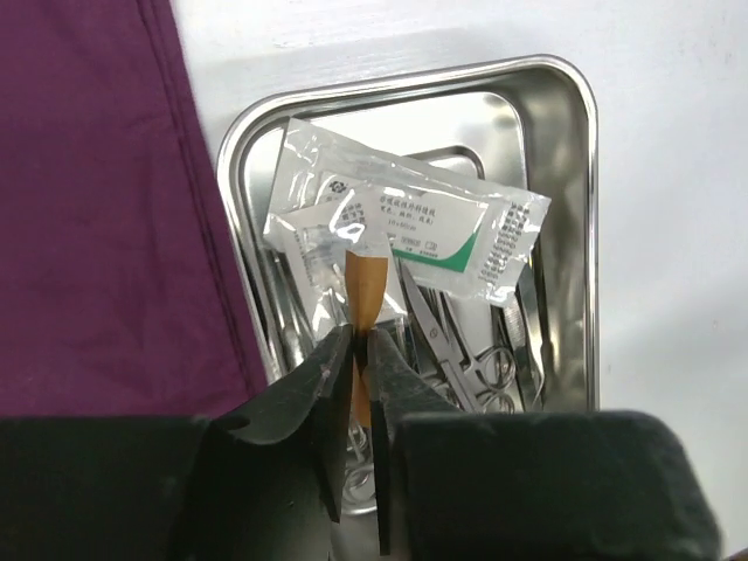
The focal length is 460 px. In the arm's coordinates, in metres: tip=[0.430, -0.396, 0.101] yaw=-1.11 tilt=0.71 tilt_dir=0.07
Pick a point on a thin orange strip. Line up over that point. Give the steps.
Thin orange strip: pixel (364, 286)
Where the gripper would land: (359, 336)
Error right in the picture ≈ 0.001 m
Error up in the picture ≈ 0.017 m
Picture right, in the arm's axes = (cos(yaw), sin(yaw)) = (cos(-1.11), sin(-1.11)) = (0.445, -0.896)
Picture up, in the arm's axes = (-sin(yaw), cos(yaw)) = (0.896, 0.445)
Move = error right × picture right + error up × picture up = 0.001 × (0.445, -0.896) + 0.017 × (0.896, 0.445) = (0.016, 0.007) m
New position = tip + move = (0.430, -0.396) + (0.016, 0.007) = (0.446, -0.389) m
Length of the move = √(0.016² + 0.007²) = 0.017 m
Lined up already (within 0.02 m)? 0.017 < 0.02, so yes
